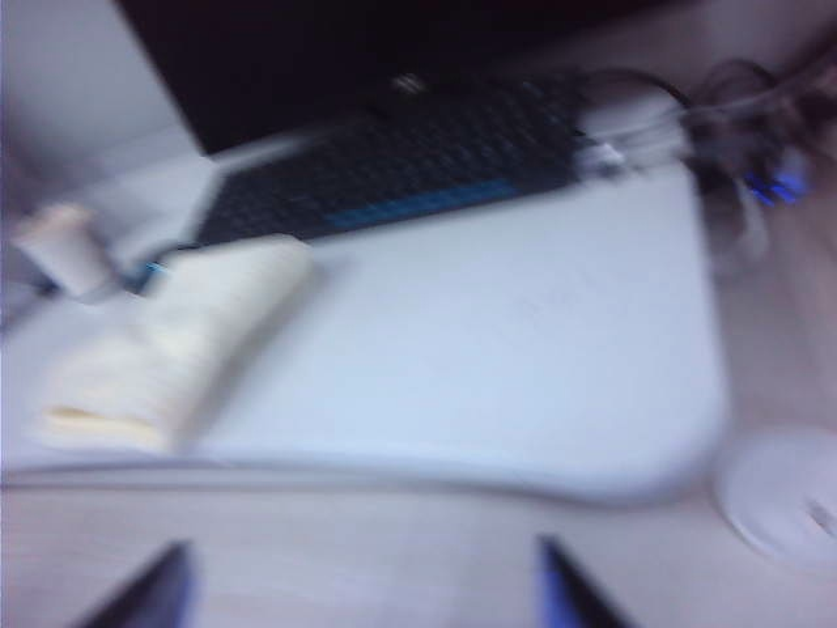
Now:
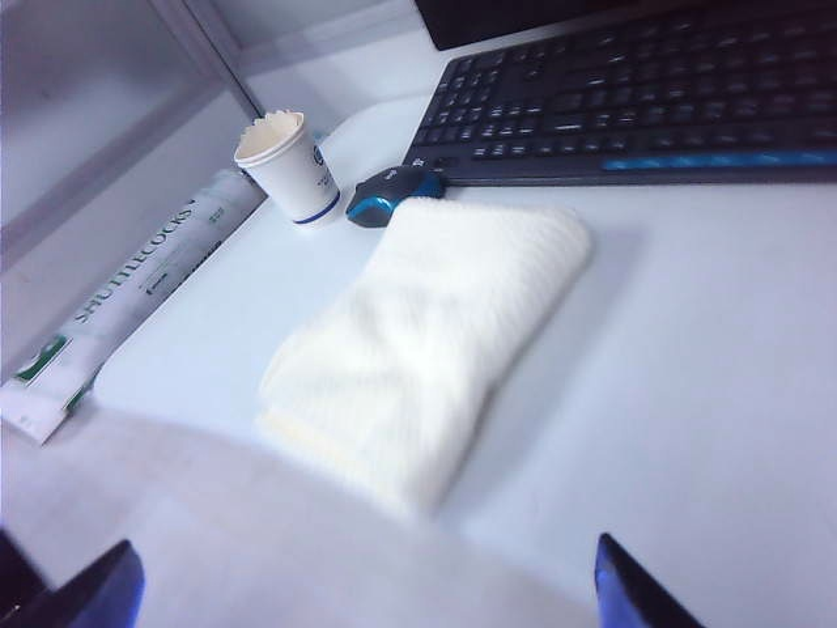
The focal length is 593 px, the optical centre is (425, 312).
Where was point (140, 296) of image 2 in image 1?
out of view
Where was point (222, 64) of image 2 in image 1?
[10, 191]
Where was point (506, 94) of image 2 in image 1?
[260, 185]
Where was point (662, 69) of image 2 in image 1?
[361, 158]
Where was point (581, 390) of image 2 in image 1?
[299, 343]
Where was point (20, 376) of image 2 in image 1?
out of view
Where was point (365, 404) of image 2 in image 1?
[127, 378]
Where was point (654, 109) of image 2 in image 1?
[356, 181]
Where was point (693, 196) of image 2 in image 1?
[382, 230]
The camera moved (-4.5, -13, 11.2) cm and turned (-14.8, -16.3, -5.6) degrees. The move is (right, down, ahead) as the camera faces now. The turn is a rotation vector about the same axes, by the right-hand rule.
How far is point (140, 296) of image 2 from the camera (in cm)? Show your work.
In image 1: out of view, so can't triangulate
Estimated depth ~ 70.5 cm
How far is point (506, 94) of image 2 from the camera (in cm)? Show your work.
In image 1: (260, 185)
Lens distortion: small
With the camera's turn undone = (260, 185) rotated by (14.8, 16.3, 5.6) degrees = (448, 10)
Shift in y = 10 - 94 = -84 px
Pixels from centre = 10 - 312 = -302 px
Depth = (focal length * move down - pixels from centre * move ahead) / shift = (593 * (-13) - (-302) * 11.2) / (-84) = (-7709 - (-3382.4)) / (-84) = -4326.6 / (-84) = 51.5 cm
